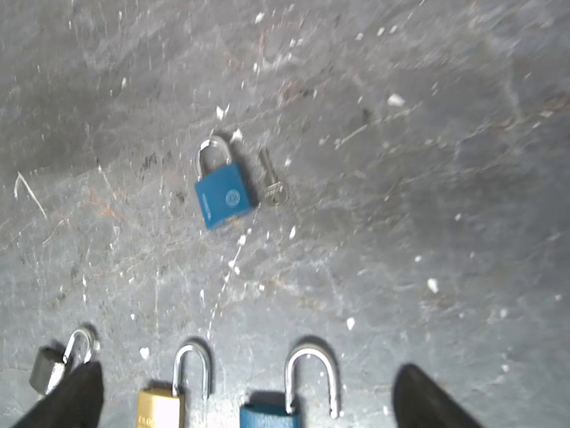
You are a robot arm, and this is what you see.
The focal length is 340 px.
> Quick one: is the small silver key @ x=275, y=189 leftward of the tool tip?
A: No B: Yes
A
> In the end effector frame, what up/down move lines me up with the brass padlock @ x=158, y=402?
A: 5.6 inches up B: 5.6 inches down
B
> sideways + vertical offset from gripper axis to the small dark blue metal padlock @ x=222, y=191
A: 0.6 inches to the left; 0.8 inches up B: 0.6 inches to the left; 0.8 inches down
B
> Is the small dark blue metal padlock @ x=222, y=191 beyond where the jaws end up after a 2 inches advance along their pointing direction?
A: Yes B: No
A
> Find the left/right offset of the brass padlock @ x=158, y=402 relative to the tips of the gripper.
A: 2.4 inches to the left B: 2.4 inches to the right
A
